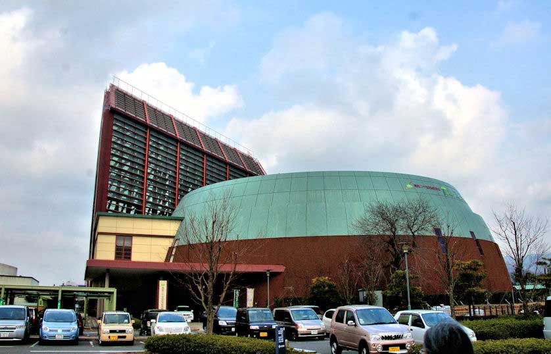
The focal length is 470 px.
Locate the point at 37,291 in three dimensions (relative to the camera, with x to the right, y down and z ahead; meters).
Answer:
(-18.06, 8.67, 35.34)

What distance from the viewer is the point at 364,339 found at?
14859 mm

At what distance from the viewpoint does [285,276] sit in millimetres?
44531

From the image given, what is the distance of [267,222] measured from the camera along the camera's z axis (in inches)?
1875

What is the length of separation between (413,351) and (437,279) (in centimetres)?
3382

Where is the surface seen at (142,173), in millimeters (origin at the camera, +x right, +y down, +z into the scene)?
(-21643, -588, 75625)

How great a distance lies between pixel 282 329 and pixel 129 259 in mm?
44140

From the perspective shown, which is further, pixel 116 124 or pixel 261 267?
pixel 116 124

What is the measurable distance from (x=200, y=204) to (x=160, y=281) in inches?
525

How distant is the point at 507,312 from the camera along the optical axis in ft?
117

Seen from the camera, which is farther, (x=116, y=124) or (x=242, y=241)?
(x=116, y=124)

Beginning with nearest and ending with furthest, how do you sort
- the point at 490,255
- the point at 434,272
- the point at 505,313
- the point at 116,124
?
the point at 505,313 < the point at 434,272 < the point at 490,255 < the point at 116,124

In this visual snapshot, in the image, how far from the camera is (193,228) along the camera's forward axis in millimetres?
25094

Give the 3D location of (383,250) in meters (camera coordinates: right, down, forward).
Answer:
(9.89, 6.70, 42.53)

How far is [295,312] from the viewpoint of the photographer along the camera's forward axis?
2408cm

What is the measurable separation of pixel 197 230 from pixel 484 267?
29.9 meters

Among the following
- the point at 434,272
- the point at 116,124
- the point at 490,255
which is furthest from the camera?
the point at 116,124

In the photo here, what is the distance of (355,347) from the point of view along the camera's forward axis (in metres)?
15.4

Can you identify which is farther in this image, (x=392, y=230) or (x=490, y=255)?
(x=490, y=255)

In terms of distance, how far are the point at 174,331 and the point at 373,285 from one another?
18246mm

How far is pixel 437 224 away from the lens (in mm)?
44438

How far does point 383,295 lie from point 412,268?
633cm

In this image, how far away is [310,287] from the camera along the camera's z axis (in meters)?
41.7
